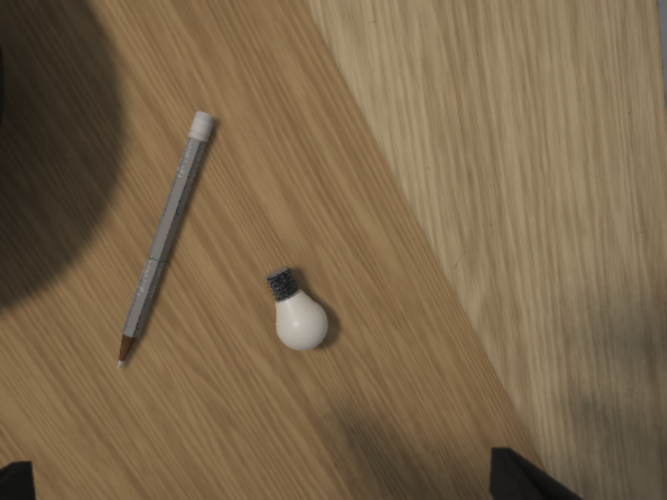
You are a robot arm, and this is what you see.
I want to know how far the bulb at (296, 311) is from the surface at (67, 115). [m]
Answer: 0.126
Looking at this photo, what's the depth of the surface at (295, 86), in m?
Answer: 0.214
Quick sanity check: the bulb at (296, 311) more than 0.4 m out from the camera? Reply YES or NO.
Answer: NO
what is distance of the surface at (143, 426) to the camera
[m]
Answer: 0.238
The pencil at (166, 231) — depth, in m?
Answer: 0.215
What's the distance between the surface at (295, 86) and the pencil at (166, 231), in m?
Answer: 0.081
Let me check the distance from the surface at (250, 14) to the surface at (143, 426). [m]
Answer: 0.188
distance from camera to the surface at (67, 115), in m?
Answer: 0.213
